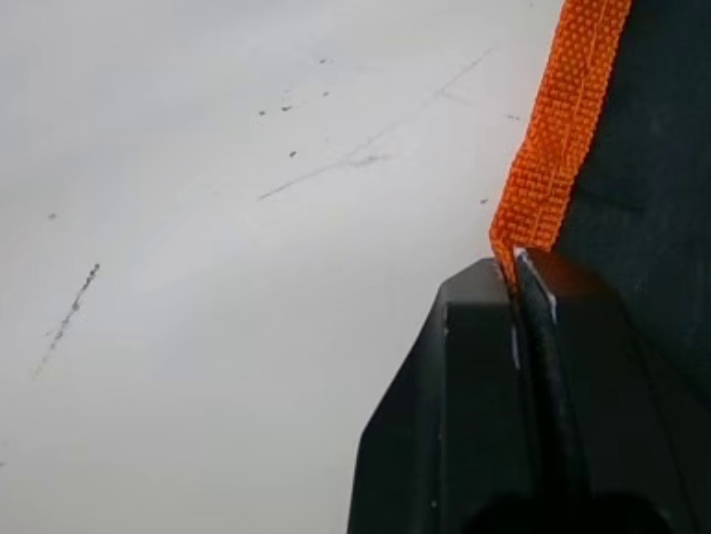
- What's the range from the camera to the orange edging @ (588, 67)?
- 4.2 in
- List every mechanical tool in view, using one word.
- Gripper
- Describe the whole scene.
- Black gripper jaws close around the end of an orange woven strip that runs up toward the top of the view. A pale surface with dark specks and scuff marks fills the left side. A dark area lies along the right side.
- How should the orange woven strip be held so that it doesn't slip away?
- Pinch it firmly from both sides.
